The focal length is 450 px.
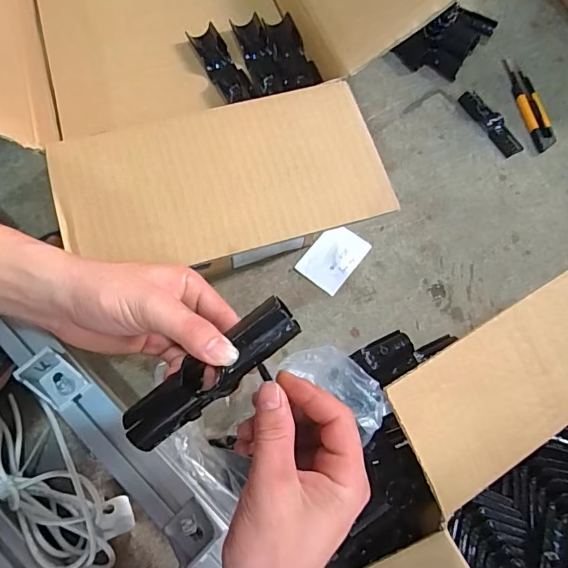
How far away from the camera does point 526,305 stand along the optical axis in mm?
409

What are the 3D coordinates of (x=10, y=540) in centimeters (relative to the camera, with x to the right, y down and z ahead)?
(-28.3, 26.6, 46.2)

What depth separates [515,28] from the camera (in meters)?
0.81

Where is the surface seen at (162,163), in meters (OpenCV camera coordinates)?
(-0.099, -0.098, 0.364)

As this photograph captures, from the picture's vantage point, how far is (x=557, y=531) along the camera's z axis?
0.44 meters

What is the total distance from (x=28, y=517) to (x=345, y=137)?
0.49m

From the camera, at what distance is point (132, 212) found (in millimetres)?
350

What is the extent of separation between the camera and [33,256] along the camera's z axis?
28.0 centimetres

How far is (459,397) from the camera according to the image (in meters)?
0.39

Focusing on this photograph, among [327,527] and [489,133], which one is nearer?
[327,527]

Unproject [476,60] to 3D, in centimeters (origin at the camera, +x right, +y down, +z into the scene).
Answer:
(32.9, -38.3, 76.8)

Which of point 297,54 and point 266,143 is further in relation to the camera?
point 297,54

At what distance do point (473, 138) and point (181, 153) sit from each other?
1.746 ft

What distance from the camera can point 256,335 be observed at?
287mm

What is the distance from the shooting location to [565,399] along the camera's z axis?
0.42m

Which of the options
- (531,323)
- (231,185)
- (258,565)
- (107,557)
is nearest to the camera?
(258,565)

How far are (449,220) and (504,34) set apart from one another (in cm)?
40.4

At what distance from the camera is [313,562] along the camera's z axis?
235 millimetres

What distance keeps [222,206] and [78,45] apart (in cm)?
30.9

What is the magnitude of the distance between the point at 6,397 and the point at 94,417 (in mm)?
222

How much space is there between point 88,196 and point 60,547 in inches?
15.04

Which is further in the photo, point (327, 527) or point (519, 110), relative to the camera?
point (519, 110)

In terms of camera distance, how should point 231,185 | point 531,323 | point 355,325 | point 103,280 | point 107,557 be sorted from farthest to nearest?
point 355,325, point 107,557, point 531,323, point 231,185, point 103,280
